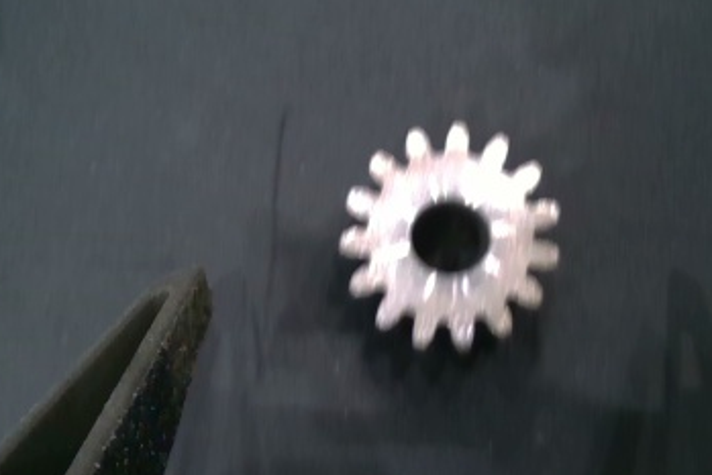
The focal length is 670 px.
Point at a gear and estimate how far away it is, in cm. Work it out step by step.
Pixel: (449, 237)
Edge pixels: (362, 221), (557, 258)
Apparent size = √((557 − 362)² + (258 − 221)²) = 198 px
Actual size ≈ 3.9 cm
Depth = focal length × actual size / apparent size = 670 × 3.9 / 198 = 13.2 cm
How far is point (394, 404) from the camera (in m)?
0.156
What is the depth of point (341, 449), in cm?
15.8
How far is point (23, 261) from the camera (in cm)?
15.5
